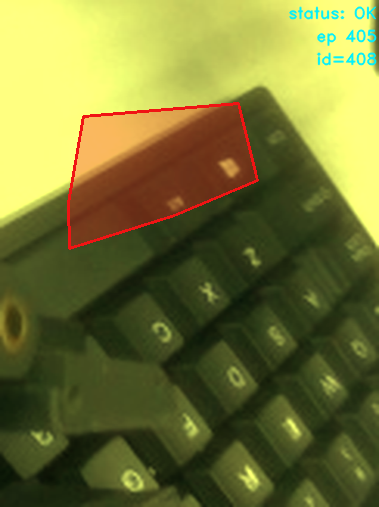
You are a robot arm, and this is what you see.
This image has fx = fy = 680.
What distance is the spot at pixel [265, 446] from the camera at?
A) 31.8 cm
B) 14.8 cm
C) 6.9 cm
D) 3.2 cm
B
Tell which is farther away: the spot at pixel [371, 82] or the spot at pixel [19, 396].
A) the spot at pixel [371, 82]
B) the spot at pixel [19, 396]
A
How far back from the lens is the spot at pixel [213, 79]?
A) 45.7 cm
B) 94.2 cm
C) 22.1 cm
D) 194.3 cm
C
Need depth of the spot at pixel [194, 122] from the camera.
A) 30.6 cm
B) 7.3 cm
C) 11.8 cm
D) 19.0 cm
D
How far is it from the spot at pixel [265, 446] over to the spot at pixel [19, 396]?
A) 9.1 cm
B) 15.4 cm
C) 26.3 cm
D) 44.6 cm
A
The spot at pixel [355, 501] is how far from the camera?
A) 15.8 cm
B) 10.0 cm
A
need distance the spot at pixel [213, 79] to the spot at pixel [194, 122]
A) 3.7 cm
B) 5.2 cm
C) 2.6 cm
A
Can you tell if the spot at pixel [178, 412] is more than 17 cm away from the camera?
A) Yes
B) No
B
